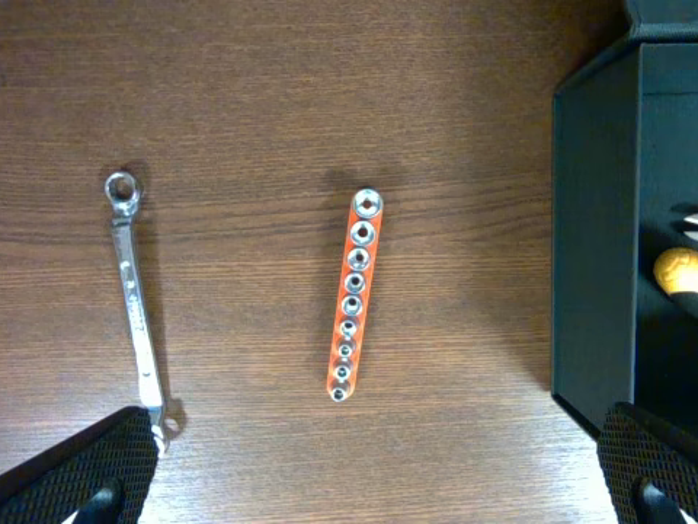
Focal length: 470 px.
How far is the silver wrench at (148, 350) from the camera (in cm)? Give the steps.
Real size ≈ 16.6 cm
Edge pixels: (120, 173), (165, 451)
Apparent size = √((165 - 120)² + (451 - 173)²) = 282 px
Distance = focal length · real size / apparent size = 470 · 16.6 / 282 = 27.7 cm
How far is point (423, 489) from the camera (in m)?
0.289
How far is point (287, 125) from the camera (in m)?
0.269
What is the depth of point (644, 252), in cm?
27.7
